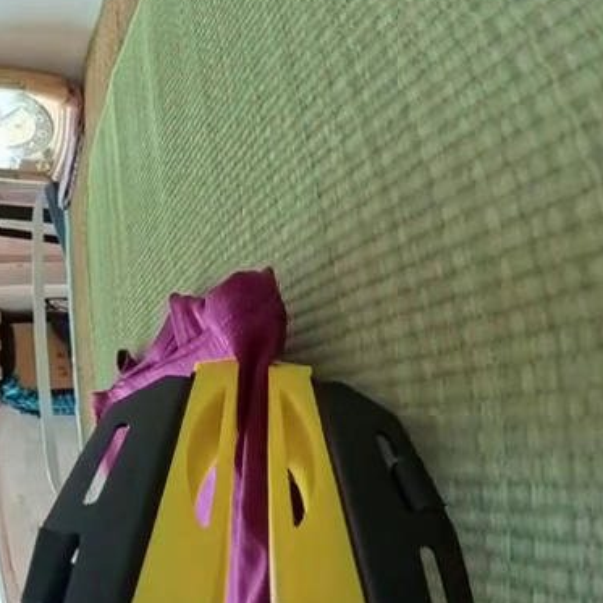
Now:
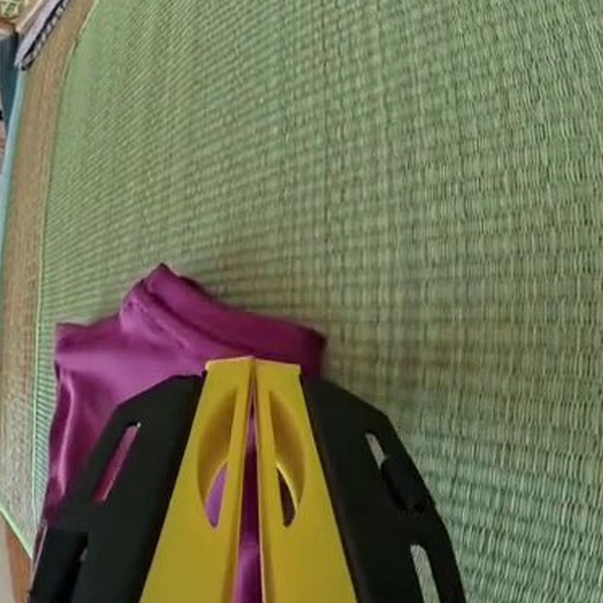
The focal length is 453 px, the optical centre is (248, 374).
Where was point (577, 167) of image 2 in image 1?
[200, 247]
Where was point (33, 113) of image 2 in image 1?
[76, 243]
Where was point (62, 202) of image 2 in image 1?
[96, 306]
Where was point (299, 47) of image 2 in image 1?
[148, 208]
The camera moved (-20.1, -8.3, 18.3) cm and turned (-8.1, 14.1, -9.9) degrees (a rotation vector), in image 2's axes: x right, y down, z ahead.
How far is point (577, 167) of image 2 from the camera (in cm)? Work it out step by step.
Match in image 1: (200, 247)
Lens distortion: too large to triangulate
Depth: about 11.6 cm
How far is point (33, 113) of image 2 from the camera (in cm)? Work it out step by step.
Match in image 1: (76, 243)
Lens distortion: too large to triangulate
Depth: about 66.8 cm
